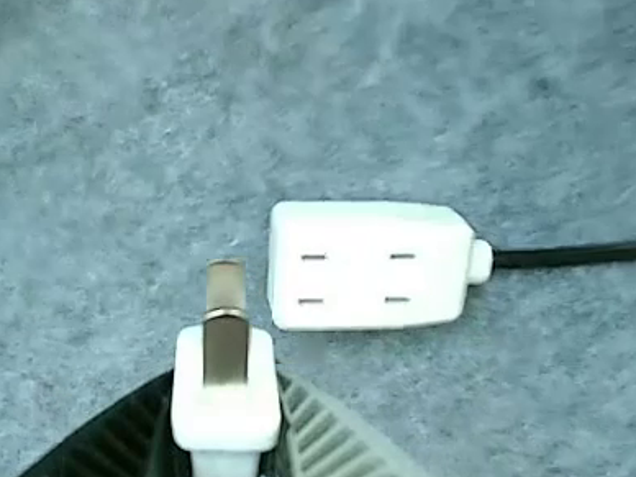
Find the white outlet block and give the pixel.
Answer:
(369, 266)

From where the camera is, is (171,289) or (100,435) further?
(171,289)

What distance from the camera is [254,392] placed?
0.116m

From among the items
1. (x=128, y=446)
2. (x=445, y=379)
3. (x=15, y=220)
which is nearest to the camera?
(x=128, y=446)

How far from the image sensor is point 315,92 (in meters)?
0.187

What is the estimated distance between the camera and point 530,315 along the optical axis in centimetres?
21.3

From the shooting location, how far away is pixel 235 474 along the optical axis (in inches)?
4.63

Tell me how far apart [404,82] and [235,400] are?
10.3cm

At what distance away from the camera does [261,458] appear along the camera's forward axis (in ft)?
0.387

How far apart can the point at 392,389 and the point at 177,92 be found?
10.5 cm

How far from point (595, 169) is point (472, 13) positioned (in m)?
0.052

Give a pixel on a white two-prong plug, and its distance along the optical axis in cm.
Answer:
(227, 399), 11.5 cm

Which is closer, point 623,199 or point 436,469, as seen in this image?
point 623,199

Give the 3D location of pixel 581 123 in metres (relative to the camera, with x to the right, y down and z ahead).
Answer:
(0.065, -0.028, 0.195)

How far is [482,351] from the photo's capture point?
0.710 ft

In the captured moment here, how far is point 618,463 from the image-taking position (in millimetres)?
233

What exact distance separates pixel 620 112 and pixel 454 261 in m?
0.056

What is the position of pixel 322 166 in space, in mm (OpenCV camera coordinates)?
(1, -19, 194)

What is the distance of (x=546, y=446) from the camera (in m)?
0.229
